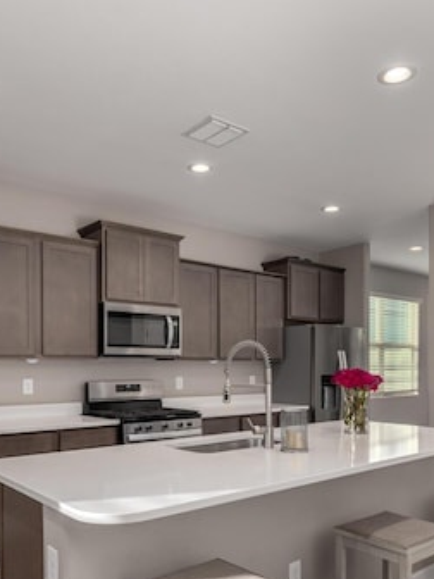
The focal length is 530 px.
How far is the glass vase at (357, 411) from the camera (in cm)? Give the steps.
Edge pixels: (356, 389), (355, 433)
Real size ~ 24.7 cm
Size in pixels = sqrt((356 - 355)**2 + (433 - 389)**2) = 44 px
Distance = focal length * real size / size in pixels = 530 * 24.7 / 44 = 297.5 cm
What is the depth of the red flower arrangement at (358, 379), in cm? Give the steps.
Edge pixels: (332, 376), (383, 381)
Real size ~ 27.6 cm
Size in pixels = sqrt((383 - 332)**2 + (381 - 376)**2) = 51 px
Distance = focal length * real size / size in pixels = 530 * 27.6 / 51 = 286.8 cm
